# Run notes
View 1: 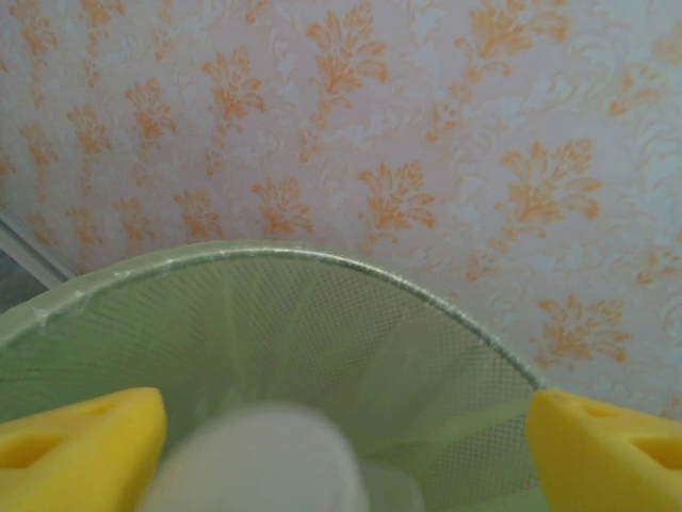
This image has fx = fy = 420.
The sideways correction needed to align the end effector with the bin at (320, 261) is 1.3 cm left.
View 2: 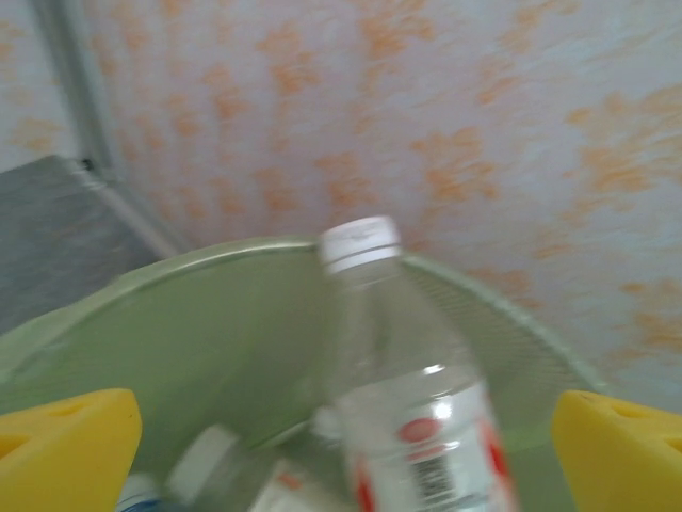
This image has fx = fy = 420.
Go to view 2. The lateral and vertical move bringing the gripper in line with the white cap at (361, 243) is 0.6 cm right and 0.2 cm up.
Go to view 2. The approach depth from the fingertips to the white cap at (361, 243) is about 8.4 cm.
